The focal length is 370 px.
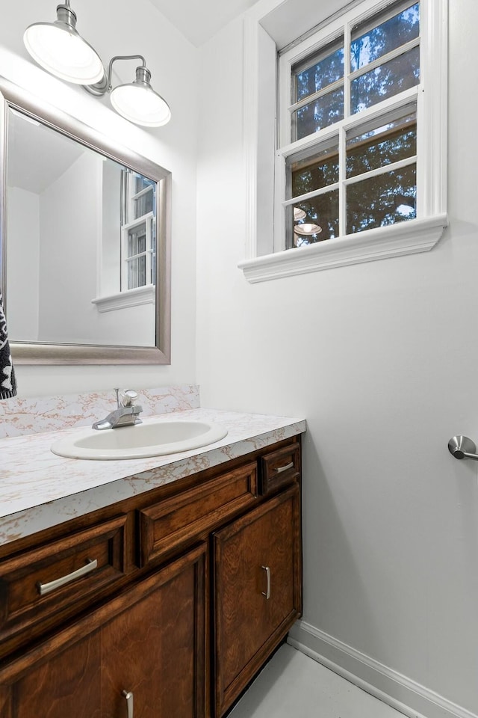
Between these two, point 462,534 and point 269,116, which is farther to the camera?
point 269,116

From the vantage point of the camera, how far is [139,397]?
147cm

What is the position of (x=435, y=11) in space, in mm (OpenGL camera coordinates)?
(612, 1082, -1144)

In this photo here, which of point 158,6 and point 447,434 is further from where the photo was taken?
point 158,6

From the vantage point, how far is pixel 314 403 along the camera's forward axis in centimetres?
138

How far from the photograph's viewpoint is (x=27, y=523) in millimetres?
578

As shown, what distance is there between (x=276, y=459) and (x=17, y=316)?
957 mm

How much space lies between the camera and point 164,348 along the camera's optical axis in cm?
160

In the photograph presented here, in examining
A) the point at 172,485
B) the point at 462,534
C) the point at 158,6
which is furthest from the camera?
the point at 158,6

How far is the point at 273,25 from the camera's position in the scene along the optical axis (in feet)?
5.17

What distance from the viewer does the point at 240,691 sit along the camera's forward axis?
105 centimetres

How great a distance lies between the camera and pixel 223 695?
99 cm

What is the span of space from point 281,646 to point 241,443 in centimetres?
96

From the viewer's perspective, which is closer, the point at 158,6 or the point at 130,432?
the point at 130,432

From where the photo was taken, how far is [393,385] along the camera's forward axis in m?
1.21

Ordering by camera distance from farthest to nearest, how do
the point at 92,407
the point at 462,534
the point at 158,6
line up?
the point at 158,6
the point at 92,407
the point at 462,534

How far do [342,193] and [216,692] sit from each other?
5.46 feet

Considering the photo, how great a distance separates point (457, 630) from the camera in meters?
1.09

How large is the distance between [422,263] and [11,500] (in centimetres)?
122

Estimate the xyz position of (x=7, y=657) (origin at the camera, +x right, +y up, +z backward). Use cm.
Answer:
(-36, -47, -58)

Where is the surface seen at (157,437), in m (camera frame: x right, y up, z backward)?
(-0.29, -0.28, -1.31)

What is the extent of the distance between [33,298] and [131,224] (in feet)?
1.70

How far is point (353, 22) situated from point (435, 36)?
494mm
